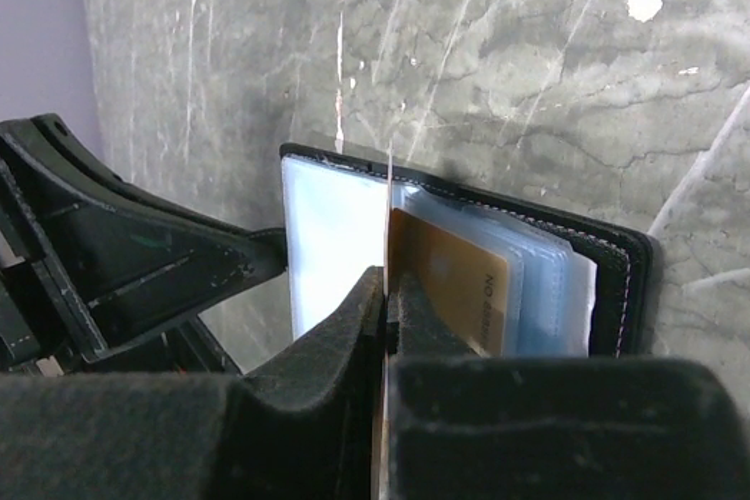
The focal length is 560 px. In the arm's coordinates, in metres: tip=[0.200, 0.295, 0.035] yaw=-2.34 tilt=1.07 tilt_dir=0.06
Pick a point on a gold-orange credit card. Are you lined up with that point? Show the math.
Gold-orange credit card: at (463, 277)
Where the gripper would land if lowered straight down: (441, 266)
Gap right in the image ≈ 0.008 m
Gap up in the image ≈ -0.001 m
Image right, in the arm's axes = (cos(yaw), sin(yaw)) = (cos(-2.34), sin(-2.34)) = (-0.696, -0.718)
Image up, in the arm's axes = (-sin(yaw), cos(yaw)) = (0.718, -0.696)
Move = gap right * image right + gap up * image up = 0.008 * (-0.696, -0.718) + (-0.001) * (0.718, -0.696) = (-0.006, -0.005) m
New position = tip + move = (0.200, 0.295) + (-0.006, -0.005) = (0.194, 0.290) m
Distance to move = sqrt((-0.006)^2 + (-0.005)^2) = 0.008 m
Lined up (within 0.02 m)? 0.008 < 0.02, so yes
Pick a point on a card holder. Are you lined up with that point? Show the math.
Card holder: at (624, 252)
Where the gripper would land if lowered straight down: (441, 266)
Gap right in the image ≈ 0.049 m
Gap up in the image ≈ 0.015 m
Image right, in the arm's axes = (cos(yaw), sin(yaw)) = (cos(-2.34), sin(-2.34)) = (-0.696, -0.718)
Image up, in the arm's axes = (-sin(yaw), cos(yaw)) = (0.718, -0.696)
Move = gap right * image right + gap up * image up = 0.049 * (-0.696, -0.718) + 0.015 * (0.718, -0.696) = (-0.023, -0.046) m
New position = tip + move = (0.200, 0.295) + (-0.023, -0.046) = (0.177, 0.249) m
Distance to move = sqrt((-0.023)^2 + (-0.046)^2) = 0.051 m
Lined up (within 0.02 m)? 0.051 >= 0.02, so no
